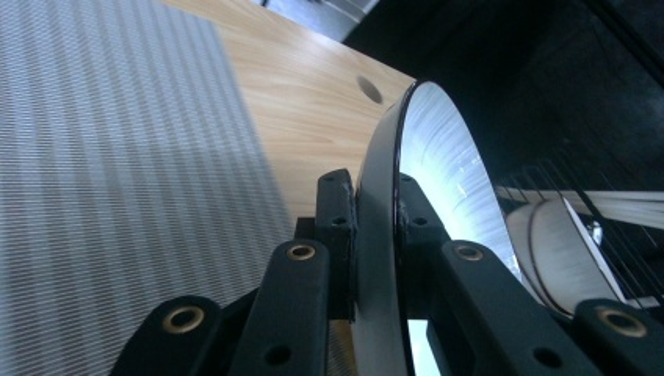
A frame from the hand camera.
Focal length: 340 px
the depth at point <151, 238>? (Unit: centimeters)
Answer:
17.3 cm
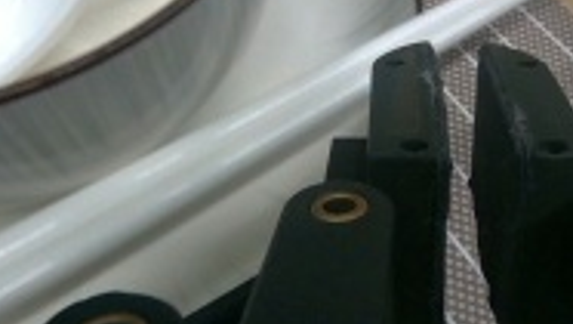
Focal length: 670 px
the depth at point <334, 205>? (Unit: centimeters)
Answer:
7.3 cm
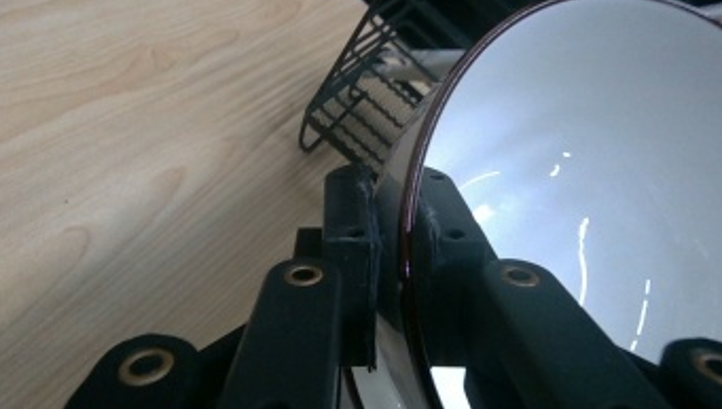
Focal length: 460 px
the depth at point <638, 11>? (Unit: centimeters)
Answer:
12.4 cm
